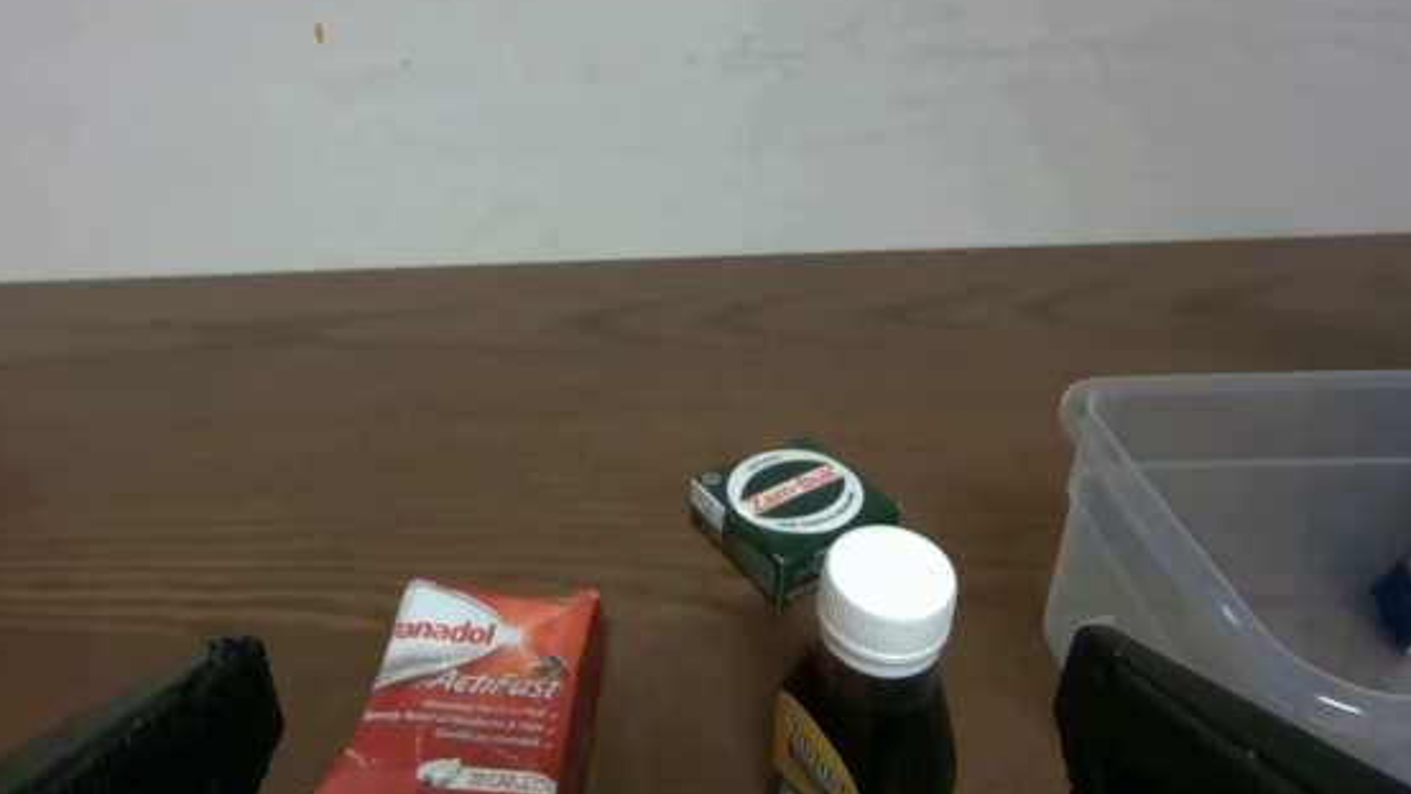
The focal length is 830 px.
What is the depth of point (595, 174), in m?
0.598
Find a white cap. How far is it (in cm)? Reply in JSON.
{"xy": [886, 596], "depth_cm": 18.1}
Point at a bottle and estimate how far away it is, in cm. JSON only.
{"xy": [863, 759], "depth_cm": 19.8}
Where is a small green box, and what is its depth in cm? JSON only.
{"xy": [779, 499], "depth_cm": 34.4}
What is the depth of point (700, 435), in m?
0.431
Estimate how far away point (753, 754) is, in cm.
27.3
